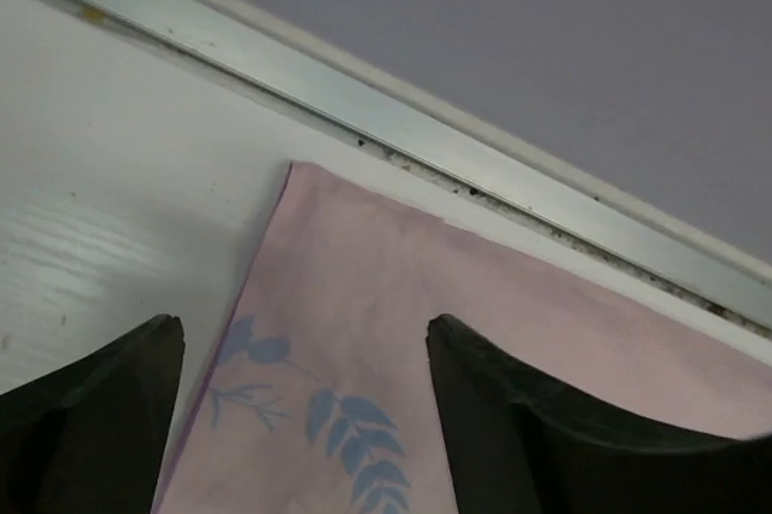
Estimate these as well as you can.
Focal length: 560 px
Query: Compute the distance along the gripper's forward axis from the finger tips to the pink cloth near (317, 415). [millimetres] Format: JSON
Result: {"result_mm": 7}
